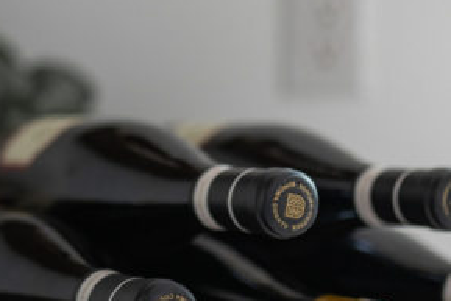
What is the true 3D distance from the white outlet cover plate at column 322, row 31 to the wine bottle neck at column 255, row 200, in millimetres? It's about 511 millimetres.
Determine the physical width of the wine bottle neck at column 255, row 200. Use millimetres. About 33 millimetres, judging by the image.
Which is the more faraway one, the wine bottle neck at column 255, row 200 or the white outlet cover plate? The white outlet cover plate is the more distant one.
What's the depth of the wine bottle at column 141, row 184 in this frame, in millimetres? 943 millimetres or so.
